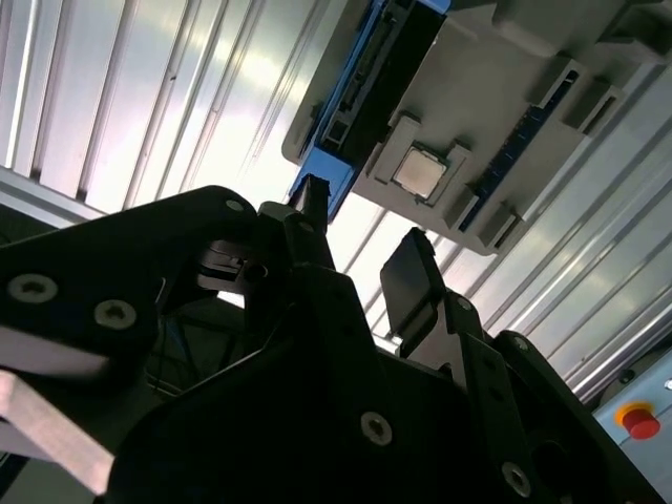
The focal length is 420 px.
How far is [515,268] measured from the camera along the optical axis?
38.8cm

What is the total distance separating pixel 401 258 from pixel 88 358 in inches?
4.31

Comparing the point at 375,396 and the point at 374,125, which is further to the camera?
the point at 374,125

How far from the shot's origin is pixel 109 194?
0.36 m

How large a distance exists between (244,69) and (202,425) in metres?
0.30

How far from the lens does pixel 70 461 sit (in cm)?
6.3

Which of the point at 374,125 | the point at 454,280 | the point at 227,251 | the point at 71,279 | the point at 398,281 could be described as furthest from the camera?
the point at 454,280

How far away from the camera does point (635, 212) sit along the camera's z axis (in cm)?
35.8

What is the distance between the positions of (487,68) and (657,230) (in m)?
0.22

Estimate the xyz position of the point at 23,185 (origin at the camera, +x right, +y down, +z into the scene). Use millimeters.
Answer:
(-271, -55, 359)

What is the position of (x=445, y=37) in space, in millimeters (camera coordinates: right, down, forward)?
(78, -149, 290)

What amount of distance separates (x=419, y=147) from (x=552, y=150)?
106 mm

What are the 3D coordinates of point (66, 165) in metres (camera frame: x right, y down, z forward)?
(-0.229, -0.071, 0.352)

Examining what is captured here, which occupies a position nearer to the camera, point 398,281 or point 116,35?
point 398,281

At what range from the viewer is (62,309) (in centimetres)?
6.4

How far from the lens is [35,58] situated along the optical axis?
1.022 ft

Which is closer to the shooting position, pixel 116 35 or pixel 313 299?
pixel 313 299

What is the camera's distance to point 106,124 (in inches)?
13.17

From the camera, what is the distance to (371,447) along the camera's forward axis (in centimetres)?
6.3

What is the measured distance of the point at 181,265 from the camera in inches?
3.59

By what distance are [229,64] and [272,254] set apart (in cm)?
25.4

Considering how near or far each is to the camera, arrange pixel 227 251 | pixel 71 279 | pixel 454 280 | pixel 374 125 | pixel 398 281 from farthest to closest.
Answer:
pixel 454 280, pixel 374 125, pixel 398 281, pixel 227 251, pixel 71 279

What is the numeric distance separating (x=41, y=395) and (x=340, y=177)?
14.1 cm
